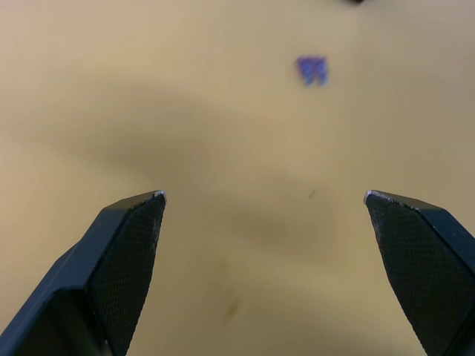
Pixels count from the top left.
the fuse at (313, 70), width approx. 2.0 centimeters
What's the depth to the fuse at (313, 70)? approx. 18.6 centimeters
